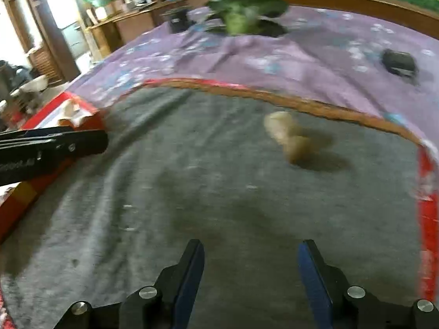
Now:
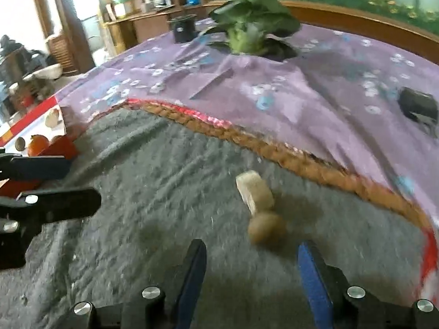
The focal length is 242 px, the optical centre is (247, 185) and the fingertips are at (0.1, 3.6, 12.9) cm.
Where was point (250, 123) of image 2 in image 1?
[263, 84]
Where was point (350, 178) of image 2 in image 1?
[352, 113]
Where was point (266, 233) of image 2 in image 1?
[301, 150]
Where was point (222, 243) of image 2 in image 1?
[264, 168]
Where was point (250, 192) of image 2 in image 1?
[282, 124]
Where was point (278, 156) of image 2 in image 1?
[293, 103]
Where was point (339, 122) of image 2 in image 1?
[335, 77]
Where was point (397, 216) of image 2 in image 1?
[394, 135]
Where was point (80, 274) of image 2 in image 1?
[135, 220]
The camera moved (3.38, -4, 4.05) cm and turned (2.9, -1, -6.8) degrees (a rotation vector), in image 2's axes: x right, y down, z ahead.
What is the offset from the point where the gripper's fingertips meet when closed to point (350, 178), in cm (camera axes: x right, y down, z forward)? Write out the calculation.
Match in image 1: (352, 113)
Lens distortion: too large to triangulate
Depth by eye ≈ 16.7 cm
Right of the camera ≈ 7.6 cm
Down from the camera ≈ -0.5 cm
From the fingertips = (right, down, depth) − fingertips = (7.6, -0.5, 16.7) − (0.1, 3.6, 12.9) = (7.5, -4.1, 3.8) cm
Is that point where the fingertips would close? no
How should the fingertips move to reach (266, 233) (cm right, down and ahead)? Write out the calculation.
Match in image 1: (301, 150)
Lens distortion: small
Without the rotation = (301, 150) rotated by (-2.9, 1, 6.8) degrees = (308, 169)
Parallax in y = 169 − 233 = -64 px
Pixels from centre = 169 − 185 = -16 px
Depth = (focal length × move down − pixels from centre × move ahead) / parallax = (242 × (-4) − (-16) × 4.05) / (-64) = (-968 − (-64.8)) / (-64) = -903.2 / (-64) = 14.1 cm
Right of the camera = (x − centre x) × depth / focal length = (266 − 247) × 14.1 / 242 = 1.1 cm
Down from the camera = (y − centre y) × depth / focal length = (233 − 185) × 14.1 / 242 = 2.8 cm
From the fingertips = (right, down, depth) − fingertips = (1.1, 2.8, 14.1) − (0.1, 3.6, 12.9) = (1.0, -0.8, 1.2) cm
Is that point where the fingertips would close? maybe
